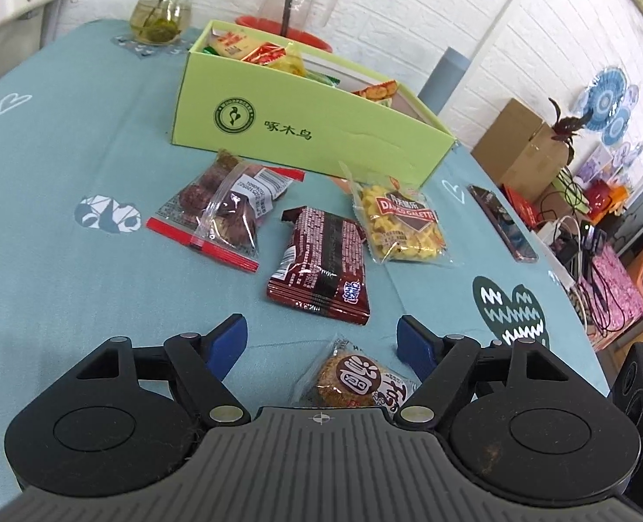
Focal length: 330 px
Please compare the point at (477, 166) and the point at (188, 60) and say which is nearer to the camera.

point at (188, 60)

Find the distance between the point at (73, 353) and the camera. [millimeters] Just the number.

130

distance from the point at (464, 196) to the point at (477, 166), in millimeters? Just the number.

214

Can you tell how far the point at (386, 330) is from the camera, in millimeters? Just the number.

233

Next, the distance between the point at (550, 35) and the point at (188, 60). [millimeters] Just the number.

994

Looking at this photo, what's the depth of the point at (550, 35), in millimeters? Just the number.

586

